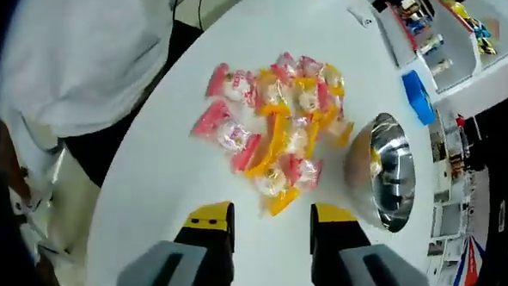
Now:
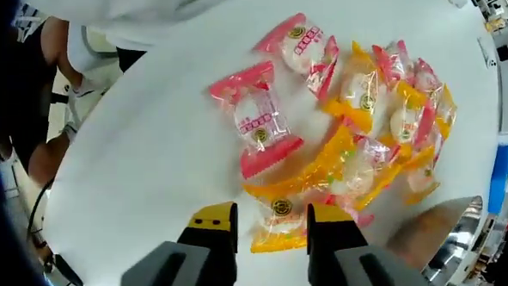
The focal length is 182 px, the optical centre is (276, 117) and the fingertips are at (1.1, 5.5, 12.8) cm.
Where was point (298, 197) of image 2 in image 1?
[275, 164]
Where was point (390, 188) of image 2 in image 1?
[320, 139]
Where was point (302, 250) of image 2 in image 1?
[298, 203]
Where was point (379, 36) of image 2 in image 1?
[271, 56]
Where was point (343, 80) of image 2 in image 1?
[263, 92]
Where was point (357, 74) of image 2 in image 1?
[269, 86]
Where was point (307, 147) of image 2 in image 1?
[263, 137]
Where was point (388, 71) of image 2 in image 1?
[286, 76]
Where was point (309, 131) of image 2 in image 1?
[258, 128]
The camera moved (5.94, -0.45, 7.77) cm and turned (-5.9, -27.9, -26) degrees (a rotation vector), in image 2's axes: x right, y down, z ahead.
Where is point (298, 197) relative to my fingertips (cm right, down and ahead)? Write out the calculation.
Match in image 1: (275, 164)
Lens distortion: small
Without the rotation = (275, 164) rotated by (5.9, 27.9, 26) degrees = (347, 164)
Parallax in x = 347 - 298 = 49 px
Pixels from centre = 347 - 276 = 71 px
Depth = (focal length · move right - pixels from centre · move ahead) / parallax = (182 · 5.94 - 71 · 7.77) / 49 = (1081.08 - 551.67) / 49 = 529.41 / 49 = 10.8 cm
Right of the camera ≈ 1.4 cm
Down from the camera ≈ 5.1 cm
Offset = (right, down, depth) - fingertips = (1.4, 5.1, 10.8) - (1.1, 5.5, 12.8) = (0.3, -0.4, -2.0) cm
Between the fingers? yes
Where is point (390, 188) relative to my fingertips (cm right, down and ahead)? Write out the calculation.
Match in image 1: (320, 139)
Lens distortion: too large to triangulate
Estimated depth ≈ 15.5 cm
Right of the camera ≈ 12.1 cm
Down from the camera ≈ 7.6 cm
Offset = (right, down, depth) - fingertips = (12.1, 7.6, 15.5) - (1.1, 5.5, 12.8) = (11.0, 2.1, 2.7) cm
Between the fingers? no
